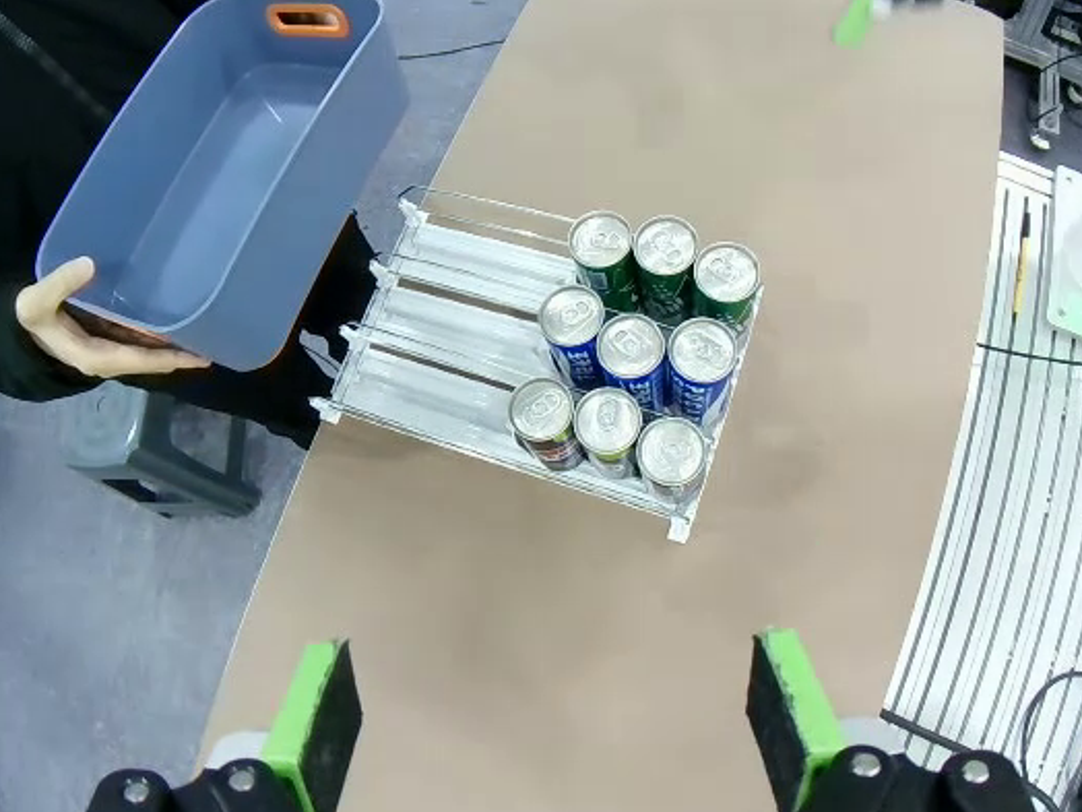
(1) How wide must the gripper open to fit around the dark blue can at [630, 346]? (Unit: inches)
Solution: 1.8
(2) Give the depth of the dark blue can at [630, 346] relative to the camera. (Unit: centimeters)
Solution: 55.0
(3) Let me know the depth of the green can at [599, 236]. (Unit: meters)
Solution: 0.580
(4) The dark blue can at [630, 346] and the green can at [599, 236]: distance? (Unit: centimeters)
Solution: 9.8
